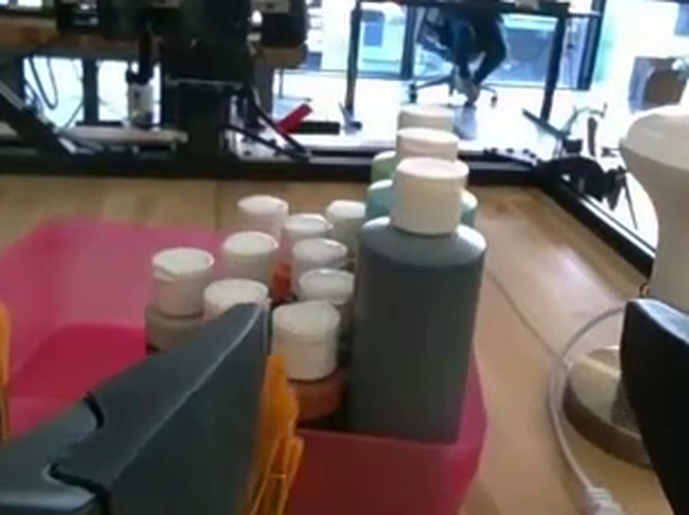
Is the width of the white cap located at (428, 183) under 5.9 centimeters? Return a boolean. true
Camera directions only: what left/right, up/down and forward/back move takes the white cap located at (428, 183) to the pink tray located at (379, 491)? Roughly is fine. left by 2 centimeters, down by 12 centimeters, forward by 2 centimeters
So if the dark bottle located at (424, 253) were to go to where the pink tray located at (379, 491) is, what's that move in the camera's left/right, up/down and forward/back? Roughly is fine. left by 2 centimeters, down by 9 centimeters, forward by 2 centimeters
